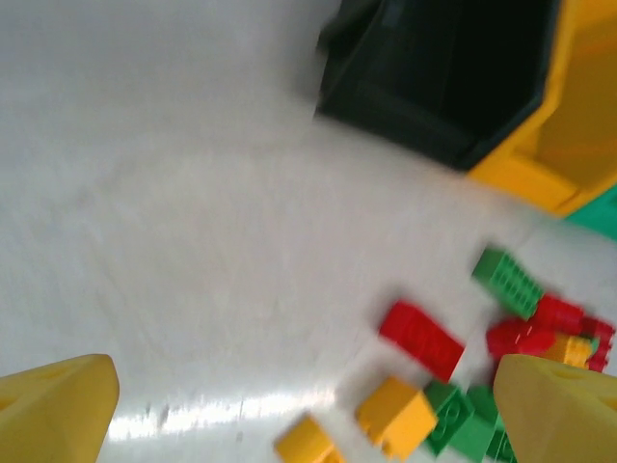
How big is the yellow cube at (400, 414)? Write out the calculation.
Real span ≈ 4.8 cm
Edges: (372, 443), (423, 392)
Span in the image = sqrt((423 - 372)^2 + (443 - 392)^2) = 72 px
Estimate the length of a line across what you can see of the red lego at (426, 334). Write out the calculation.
Real span ≈ 2.9 cm
Edges: (412, 355), (436, 322)
Span in the image = sqrt((436 - 412)^2 + (355 - 322)^2) = 41 px
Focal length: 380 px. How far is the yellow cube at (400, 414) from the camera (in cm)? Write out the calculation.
Distance = focal length * real span / span in the image = 380 * 4.8 / 72 = 25.3 cm
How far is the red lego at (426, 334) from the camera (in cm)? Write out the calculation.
Distance = focal length * real span / span in the image = 380 * 2.9 / 41 = 26.9 cm
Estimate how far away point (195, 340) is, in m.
0.22
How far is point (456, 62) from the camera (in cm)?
27.8
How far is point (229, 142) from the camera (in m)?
0.22
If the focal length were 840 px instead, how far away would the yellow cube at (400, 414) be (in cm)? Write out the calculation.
Distance = focal length * real span / span in the image = 840 * 4.8 / 72 = 56.0 cm
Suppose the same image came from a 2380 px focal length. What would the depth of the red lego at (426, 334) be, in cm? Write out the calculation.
Distance = focal length * real span / span in the image = 2380 * 2.9 / 41 = 168.3 cm
